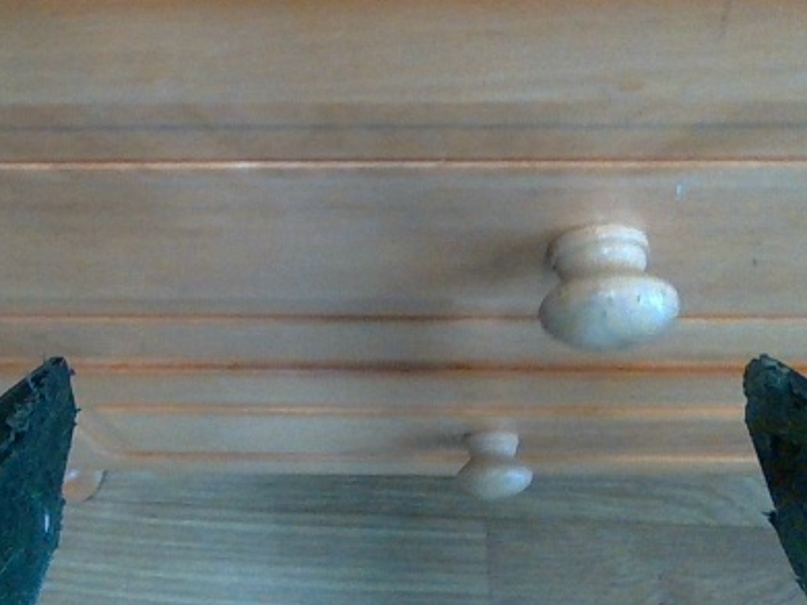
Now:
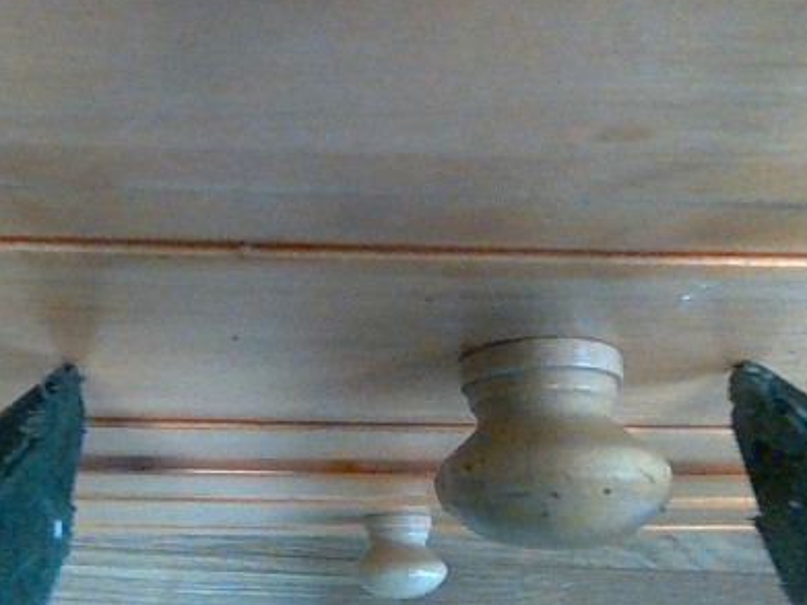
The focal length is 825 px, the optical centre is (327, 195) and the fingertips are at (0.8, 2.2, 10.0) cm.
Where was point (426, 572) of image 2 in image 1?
[516, 474]
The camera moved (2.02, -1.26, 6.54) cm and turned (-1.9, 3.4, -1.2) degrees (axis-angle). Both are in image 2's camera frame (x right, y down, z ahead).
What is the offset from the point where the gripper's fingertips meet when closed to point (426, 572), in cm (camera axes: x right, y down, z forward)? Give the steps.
Match in image 1: (516, 474)
Lens distortion: small
Without the rotation = (516, 474) rotated by (1.9, -3.4, 1.2) degrees = (458, 444)
Disparity in y = 444 - 572 = -128 px
Pixels from centre = 444 - 195 = 249 px
Depth = (focal length * move down - pixels from centre * move ahead) / disparity = (825 * (-1.26) - 249 * 6.54) / (-128) = (-1039.5 - 1628.46) / (-128) = -2667.96 / (-128) = 20.8 cm
Right of the camera = (x - centre x) * depth / focal length = (426 - 327) * 20.8 / 825 = 2.5 cm
Down from the camera = (y - centre y) * depth / focal length = (572 - 195) * 20.8 / 825 = 9.5 cm
From the fingertips = (right, down, depth) - fingertips = (2.5, 9.5, 20.8) - (0.8, 2.2, 10.0) = (1.7, 7.3, 10.8) cm
Is that point where the fingertips would close? no
